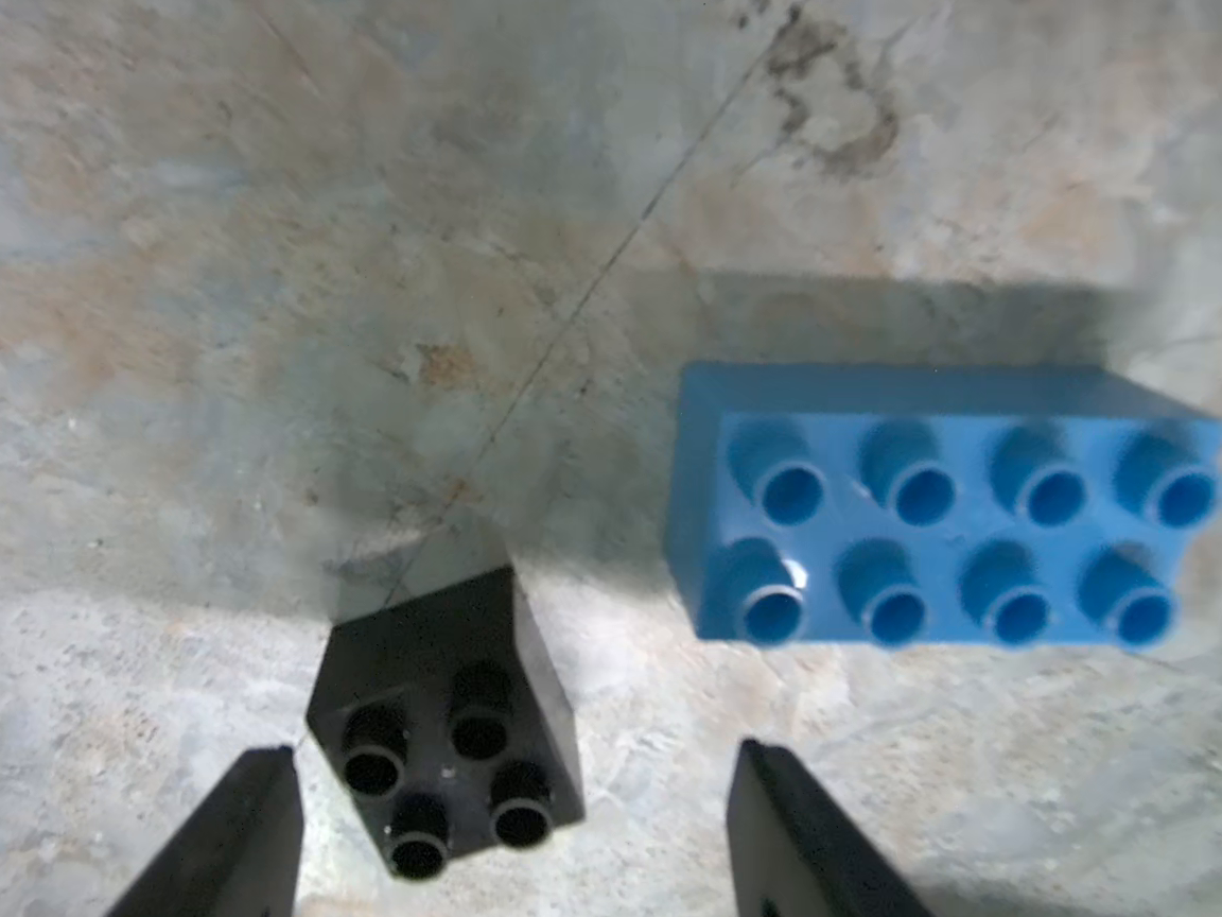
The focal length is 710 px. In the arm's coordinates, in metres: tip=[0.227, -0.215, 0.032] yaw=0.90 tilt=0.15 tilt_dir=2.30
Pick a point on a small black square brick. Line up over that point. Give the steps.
Small black square brick: at (444, 721)
Spot straight below the gripper: (510, 768)
Offset right in the picture: about -0.009 m
Offset up in the picture: about 0.005 m
Picture right, in the arm's axes = (cos(yaw), sin(yaw)) = (cos(0.90), sin(0.90)) = (0.622, 0.783)
Picture up, in the arm's axes = (-sin(yaw), cos(yaw)) = (-0.783, 0.622)
Move = offset right * picture right + offset up * picture up = -0.009 * (0.622, 0.783) + 0.005 * (-0.783, 0.622) = (-0.010, -0.004) m
Goal = tip + move = (0.227, -0.215) + (-0.010, -0.004) = (0.217, -0.219) m
Distance to move = sqrt((-0.010)^2 + (-0.004)^2) = 0.011 m
Lined up before the move (within 0.02 m)? 0.011 < 0.02, so yes
